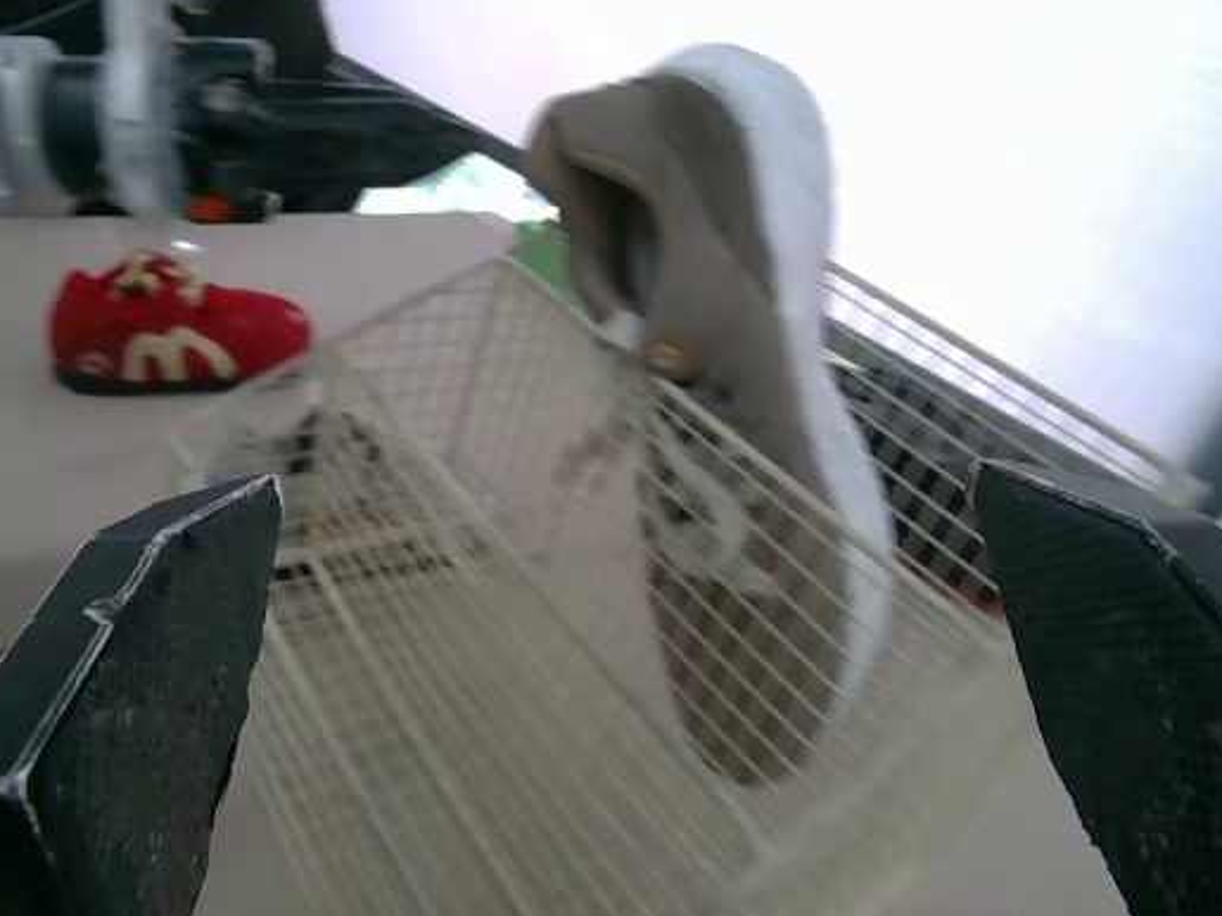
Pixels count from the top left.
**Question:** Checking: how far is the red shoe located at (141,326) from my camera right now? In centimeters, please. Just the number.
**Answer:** 51.9

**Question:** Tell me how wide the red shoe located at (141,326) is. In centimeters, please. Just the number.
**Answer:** 7.7

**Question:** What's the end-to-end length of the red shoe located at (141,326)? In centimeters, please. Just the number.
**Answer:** 14.1

